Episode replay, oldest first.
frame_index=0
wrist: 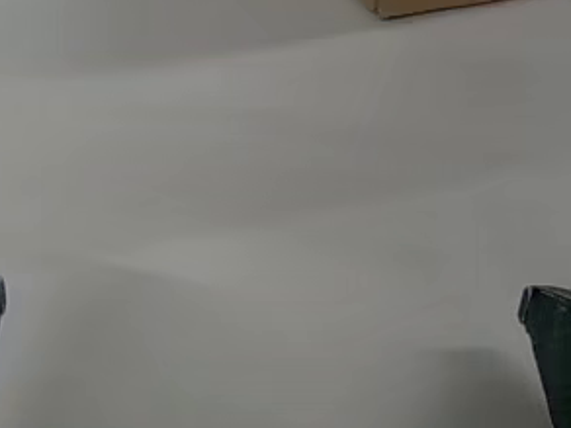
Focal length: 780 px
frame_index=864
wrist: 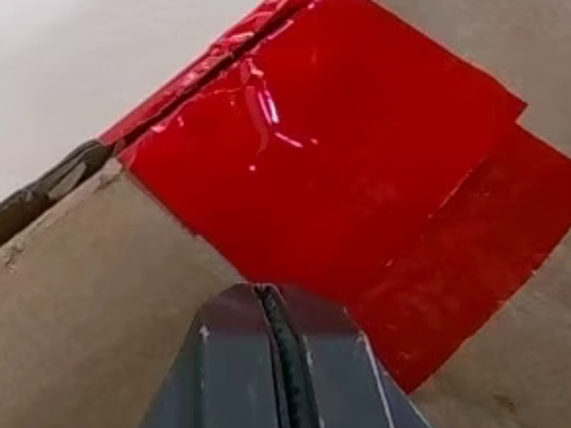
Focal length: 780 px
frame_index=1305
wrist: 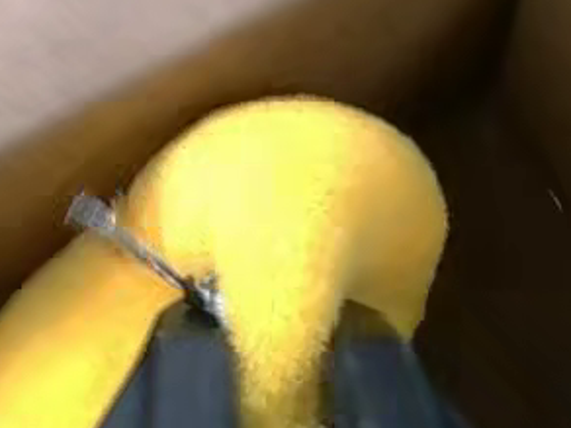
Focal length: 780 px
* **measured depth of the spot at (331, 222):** 8.7 cm
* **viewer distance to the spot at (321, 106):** 9.8 cm
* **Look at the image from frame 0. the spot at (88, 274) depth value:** 12.0 cm
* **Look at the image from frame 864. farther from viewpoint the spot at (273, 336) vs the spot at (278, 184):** the spot at (278, 184)
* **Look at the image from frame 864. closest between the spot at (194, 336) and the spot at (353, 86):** the spot at (194, 336)
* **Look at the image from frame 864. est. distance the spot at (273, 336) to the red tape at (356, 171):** 4.4 cm
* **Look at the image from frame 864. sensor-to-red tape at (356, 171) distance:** 11.7 cm
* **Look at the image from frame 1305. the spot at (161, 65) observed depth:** 10.2 cm
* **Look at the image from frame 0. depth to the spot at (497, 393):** 10.7 cm
